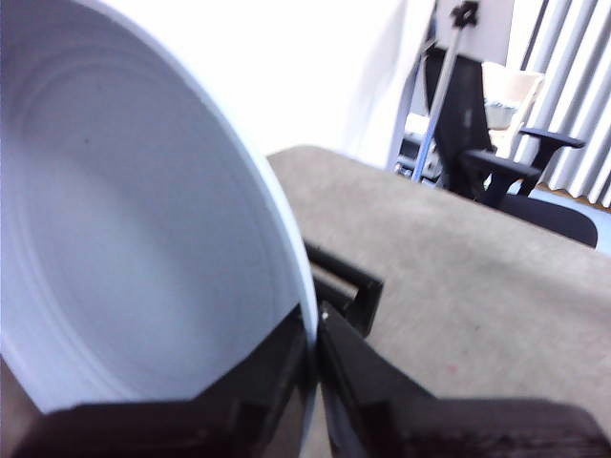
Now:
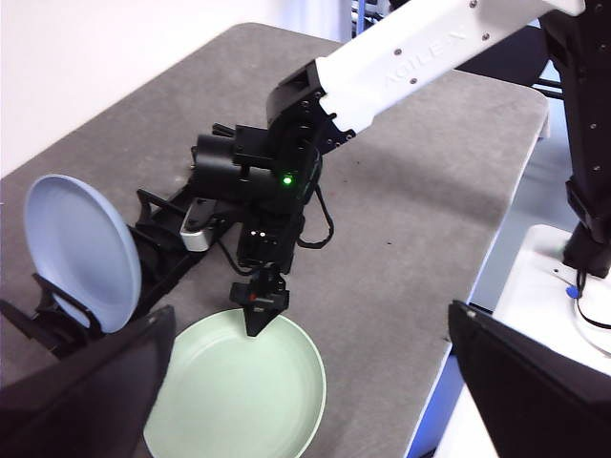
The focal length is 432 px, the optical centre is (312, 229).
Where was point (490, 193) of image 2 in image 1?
out of view
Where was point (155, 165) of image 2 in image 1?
hidden
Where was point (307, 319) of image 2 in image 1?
out of view
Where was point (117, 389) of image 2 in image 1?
on the gripper
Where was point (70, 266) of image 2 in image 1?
hidden
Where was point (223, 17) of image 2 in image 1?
[292, 133]
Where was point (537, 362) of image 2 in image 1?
on the gripper
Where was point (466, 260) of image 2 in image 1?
out of view
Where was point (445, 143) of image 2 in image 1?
[581, 322]
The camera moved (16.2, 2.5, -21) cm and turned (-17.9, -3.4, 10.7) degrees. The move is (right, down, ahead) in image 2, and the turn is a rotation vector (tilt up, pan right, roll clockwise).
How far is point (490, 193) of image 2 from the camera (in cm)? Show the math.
Same point in image 1: out of view, so can't triangulate
Depth ≈ 69.0 cm
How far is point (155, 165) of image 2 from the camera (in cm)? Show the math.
Same point in image 1: hidden, so can't triangulate
Depth ≈ 76.8 cm
